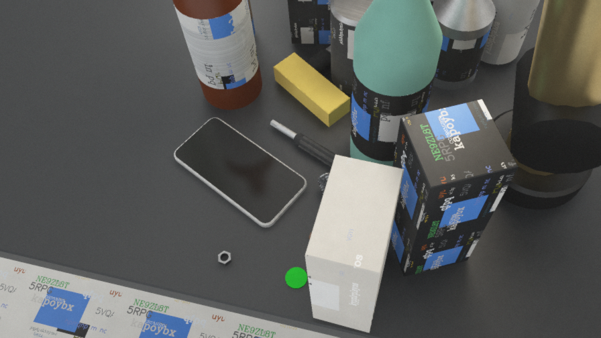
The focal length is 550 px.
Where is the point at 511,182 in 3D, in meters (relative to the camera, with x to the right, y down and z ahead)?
(0.217, 0.013, 0.569)

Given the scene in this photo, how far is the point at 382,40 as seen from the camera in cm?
44.9

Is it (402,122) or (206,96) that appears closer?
(402,122)

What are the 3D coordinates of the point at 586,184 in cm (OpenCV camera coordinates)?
(31.1, 1.7, 60.1)

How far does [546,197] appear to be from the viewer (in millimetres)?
561

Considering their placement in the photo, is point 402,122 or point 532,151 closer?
point 402,122

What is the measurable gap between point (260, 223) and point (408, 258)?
16.4 cm

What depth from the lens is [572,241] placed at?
1.865 ft

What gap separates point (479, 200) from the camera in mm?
441

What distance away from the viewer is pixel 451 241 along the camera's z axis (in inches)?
19.84

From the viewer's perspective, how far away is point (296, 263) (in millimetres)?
573

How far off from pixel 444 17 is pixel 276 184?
0.257m

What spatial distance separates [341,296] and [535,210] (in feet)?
0.850

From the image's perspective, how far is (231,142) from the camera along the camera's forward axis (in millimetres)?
646

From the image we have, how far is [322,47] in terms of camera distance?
72.5 cm

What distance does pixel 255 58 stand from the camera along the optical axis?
644mm

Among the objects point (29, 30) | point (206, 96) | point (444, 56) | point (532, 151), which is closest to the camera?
point (532, 151)

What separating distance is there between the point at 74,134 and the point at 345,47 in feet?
1.135

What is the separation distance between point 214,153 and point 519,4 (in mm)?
377

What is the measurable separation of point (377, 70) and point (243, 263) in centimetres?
24.6

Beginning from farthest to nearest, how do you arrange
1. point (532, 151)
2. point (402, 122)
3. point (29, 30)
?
1. point (29, 30)
2. point (532, 151)
3. point (402, 122)

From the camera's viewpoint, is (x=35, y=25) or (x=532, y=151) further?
(x=35, y=25)

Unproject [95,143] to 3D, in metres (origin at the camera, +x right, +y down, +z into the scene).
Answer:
(-0.248, -0.031, 0.667)
